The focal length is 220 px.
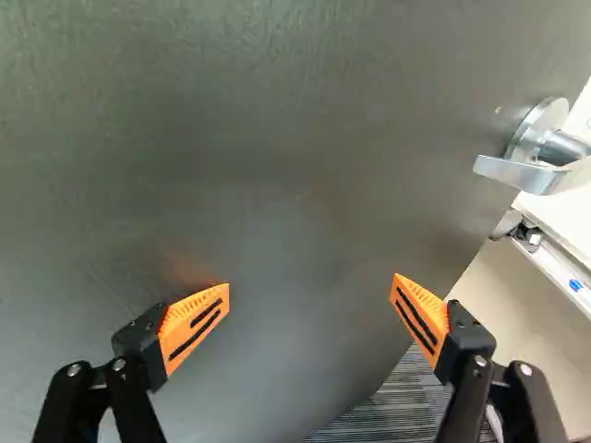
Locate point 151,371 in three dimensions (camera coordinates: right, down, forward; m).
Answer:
(-0.073, 0.067, 0.103)

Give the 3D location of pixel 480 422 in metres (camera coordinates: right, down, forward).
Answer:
(0.065, 0.070, 0.077)

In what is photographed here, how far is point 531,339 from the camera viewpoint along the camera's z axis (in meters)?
0.720

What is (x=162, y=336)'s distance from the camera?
112mm

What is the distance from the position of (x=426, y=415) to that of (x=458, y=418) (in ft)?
3.468

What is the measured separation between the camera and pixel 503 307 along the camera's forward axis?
0.825 metres

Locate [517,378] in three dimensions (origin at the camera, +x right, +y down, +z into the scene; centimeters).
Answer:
(9.4, 6.5, 9.3)

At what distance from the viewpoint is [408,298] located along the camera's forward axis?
0.498 feet

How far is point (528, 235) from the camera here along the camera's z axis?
59.1 cm

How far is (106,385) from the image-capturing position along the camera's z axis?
3.74 inches

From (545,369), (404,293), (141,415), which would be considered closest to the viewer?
(141,415)

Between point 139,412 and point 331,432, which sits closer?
point 139,412

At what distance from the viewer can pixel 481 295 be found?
0.925 m

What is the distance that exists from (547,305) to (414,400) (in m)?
0.580

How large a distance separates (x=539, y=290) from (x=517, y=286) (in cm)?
7.6

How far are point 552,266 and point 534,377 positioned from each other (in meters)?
0.677

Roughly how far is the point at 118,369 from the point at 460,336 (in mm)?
165

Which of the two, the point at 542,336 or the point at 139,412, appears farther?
the point at 542,336

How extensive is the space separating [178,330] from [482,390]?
0.491 feet

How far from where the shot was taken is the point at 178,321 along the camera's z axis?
0.125 meters

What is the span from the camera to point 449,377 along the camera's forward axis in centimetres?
10.9

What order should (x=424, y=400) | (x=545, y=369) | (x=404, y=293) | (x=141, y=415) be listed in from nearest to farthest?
(x=141, y=415) < (x=404, y=293) < (x=545, y=369) < (x=424, y=400)

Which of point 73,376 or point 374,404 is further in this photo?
point 374,404
